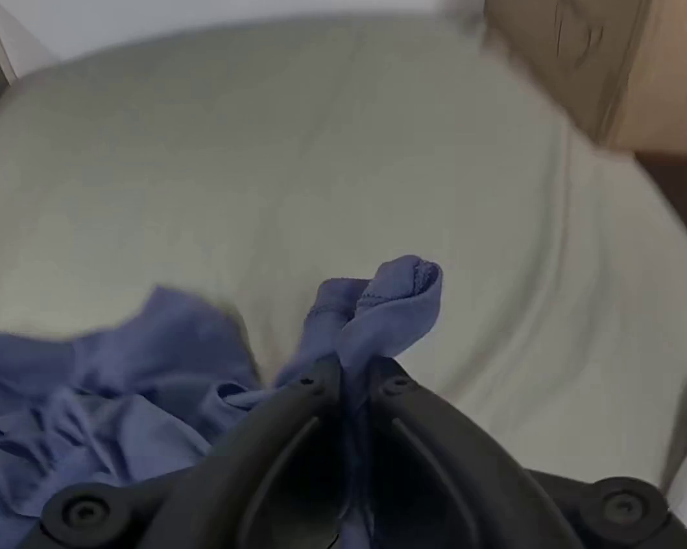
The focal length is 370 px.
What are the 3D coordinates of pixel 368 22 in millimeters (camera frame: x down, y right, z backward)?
(-560, 56, -691)

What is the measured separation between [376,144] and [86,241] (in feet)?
1.169

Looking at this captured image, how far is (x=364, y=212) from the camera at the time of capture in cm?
35.4

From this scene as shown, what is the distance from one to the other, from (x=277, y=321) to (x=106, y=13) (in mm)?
1056

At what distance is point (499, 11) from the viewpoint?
0.648 metres

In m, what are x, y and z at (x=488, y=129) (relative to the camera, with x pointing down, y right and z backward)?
(-0.184, 0.191, -0.431)

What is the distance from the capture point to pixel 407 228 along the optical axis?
13.41 inches

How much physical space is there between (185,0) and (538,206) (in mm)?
956

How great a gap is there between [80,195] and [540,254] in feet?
1.767

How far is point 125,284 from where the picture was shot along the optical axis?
318 millimetres

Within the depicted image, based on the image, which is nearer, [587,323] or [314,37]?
[587,323]

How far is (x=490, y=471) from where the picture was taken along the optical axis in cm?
6.1

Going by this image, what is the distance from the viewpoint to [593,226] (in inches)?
12.97

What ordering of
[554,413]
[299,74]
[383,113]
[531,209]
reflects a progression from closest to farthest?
[554,413], [531,209], [383,113], [299,74]

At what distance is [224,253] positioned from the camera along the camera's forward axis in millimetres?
333

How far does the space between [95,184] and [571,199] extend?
0.582 m

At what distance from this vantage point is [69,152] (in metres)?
0.457

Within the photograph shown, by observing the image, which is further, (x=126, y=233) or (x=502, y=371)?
(x=126, y=233)

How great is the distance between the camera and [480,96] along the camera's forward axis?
0.479 meters

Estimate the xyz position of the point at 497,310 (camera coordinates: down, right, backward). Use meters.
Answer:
(0.033, 0.125, -0.287)

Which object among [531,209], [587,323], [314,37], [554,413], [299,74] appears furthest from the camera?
[314,37]

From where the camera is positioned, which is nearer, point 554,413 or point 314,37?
point 554,413

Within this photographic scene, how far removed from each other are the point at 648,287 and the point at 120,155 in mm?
655
